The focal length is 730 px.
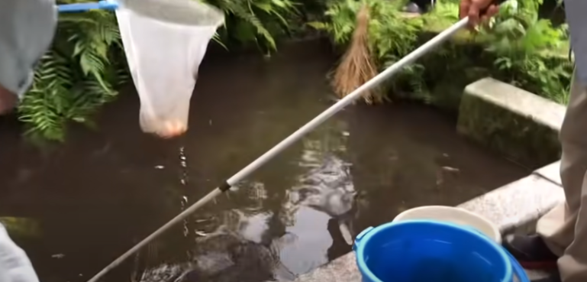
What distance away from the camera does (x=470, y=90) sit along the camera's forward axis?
3.47 meters

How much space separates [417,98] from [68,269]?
216 centimetres

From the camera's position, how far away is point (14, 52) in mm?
1089

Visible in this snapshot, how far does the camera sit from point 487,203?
8.35 ft

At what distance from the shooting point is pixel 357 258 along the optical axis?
5.76 ft

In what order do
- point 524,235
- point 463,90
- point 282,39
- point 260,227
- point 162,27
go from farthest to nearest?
point 282,39 > point 463,90 > point 260,227 > point 524,235 > point 162,27

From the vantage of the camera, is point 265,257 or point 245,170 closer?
point 245,170

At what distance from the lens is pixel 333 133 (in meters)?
3.63

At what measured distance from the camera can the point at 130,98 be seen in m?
3.94

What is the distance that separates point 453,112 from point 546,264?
171 cm

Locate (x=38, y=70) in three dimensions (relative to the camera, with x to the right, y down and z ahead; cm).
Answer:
(-127, -35, 371)

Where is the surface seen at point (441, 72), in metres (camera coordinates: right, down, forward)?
(0.81, -0.38, 3.97)

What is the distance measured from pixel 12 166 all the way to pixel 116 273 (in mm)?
1004

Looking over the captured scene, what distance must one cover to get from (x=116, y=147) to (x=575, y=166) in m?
2.09

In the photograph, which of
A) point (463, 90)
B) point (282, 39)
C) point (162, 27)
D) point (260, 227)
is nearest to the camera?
point (162, 27)

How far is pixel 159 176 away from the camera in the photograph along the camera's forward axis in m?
3.17

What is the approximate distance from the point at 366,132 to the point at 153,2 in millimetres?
1871

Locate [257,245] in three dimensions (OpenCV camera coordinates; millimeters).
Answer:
(-131, 384, 2710)

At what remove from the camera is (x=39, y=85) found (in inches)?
143

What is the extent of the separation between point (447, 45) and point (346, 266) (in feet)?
6.57

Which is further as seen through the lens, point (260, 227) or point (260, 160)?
point (260, 227)

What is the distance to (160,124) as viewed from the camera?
2.06 meters

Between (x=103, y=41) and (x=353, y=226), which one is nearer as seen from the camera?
(x=353, y=226)
